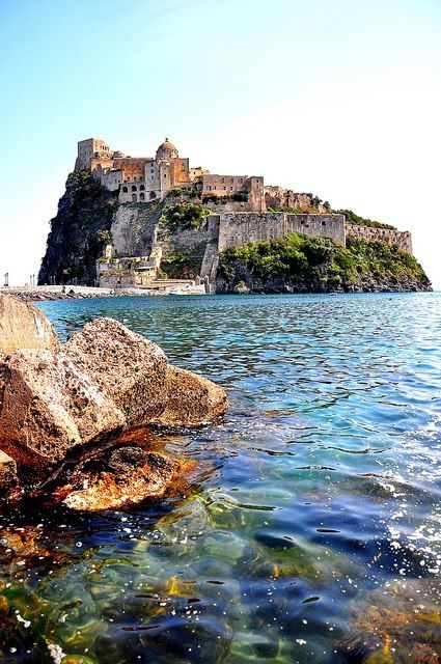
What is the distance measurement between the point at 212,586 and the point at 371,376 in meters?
10.3

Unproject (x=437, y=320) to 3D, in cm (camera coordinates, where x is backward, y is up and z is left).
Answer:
(-3553, 77, -1392)

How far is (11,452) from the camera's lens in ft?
18.8

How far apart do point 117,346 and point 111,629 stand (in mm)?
4284

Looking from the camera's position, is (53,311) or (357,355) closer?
(357,355)

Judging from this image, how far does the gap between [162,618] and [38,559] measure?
4.58 feet

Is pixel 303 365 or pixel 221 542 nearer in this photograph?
pixel 221 542

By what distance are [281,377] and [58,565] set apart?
9.69 metres

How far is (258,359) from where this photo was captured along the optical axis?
55.9 ft

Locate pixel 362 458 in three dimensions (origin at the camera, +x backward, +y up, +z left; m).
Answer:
(-7.34, -1.67, -1.89)

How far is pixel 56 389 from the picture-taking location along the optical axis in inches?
233

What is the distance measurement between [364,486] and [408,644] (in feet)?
9.09

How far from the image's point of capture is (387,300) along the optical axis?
2667 inches

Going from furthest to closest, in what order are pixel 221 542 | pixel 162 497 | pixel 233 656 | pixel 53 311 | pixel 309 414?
pixel 53 311 > pixel 309 414 > pixel 162 497 > pixel 221 542 > pixel 233 656

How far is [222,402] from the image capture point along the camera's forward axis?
1015 cm

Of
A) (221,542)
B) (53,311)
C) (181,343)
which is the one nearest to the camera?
(221,542)

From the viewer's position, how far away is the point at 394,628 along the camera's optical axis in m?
3.82

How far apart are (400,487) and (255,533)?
199cm

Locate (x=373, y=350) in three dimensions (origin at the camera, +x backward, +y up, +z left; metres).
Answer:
(-19.23, -0.63, -5.30)

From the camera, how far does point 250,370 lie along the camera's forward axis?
14891 mm

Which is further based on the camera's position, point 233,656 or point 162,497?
point 162,497

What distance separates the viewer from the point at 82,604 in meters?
4.18

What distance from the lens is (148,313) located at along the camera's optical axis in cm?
4194
